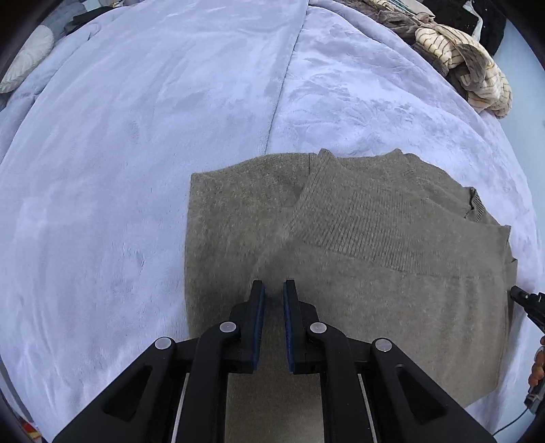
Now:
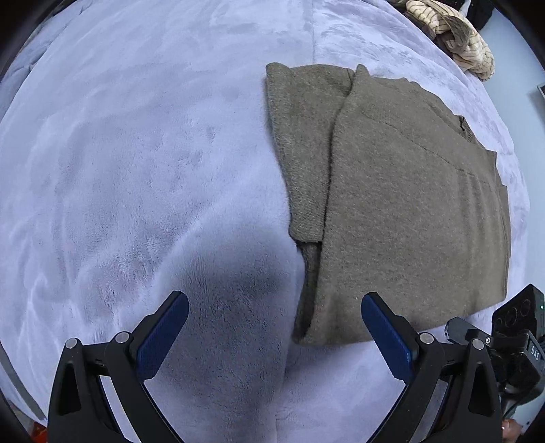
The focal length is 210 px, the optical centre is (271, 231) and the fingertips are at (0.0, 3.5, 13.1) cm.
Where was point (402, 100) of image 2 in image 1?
[381, 198]
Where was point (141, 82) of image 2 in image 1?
[86, 187]
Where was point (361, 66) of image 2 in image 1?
[323, 153]
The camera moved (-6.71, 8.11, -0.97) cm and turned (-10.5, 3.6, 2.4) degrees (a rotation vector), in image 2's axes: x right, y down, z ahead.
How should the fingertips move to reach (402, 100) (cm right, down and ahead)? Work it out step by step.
In image 1: (381, 198)
Lens distortion: too large to triangulate
Depth ≈ 18.9 cm
Right of the camera ≈ 16.6 cm
Down from the camera ≈ -16.6 cm
Offset = (right, down, depth) − fingertips = (16.6, -16.6, 18.9) − (0.0, 3.5, 13.1) = (16.6, -20.1, 5.8) cm
Between the fingers? no
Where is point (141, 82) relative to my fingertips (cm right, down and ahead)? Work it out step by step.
In image 1: (86, 187)
Lens distortion: too large to triangulate
Depth ≈ 13.7 cm
Right of the camera ≈ -12.7 cm
Down from the camera ≈ -14.6 cm
Offset = (right, down, depth) − fingertips = (-12.7, -14.6, 13.7) − (0.0, 3.5, 13.1) = (-12.7, -18.1, 0.6) cm
Between the fingers? no
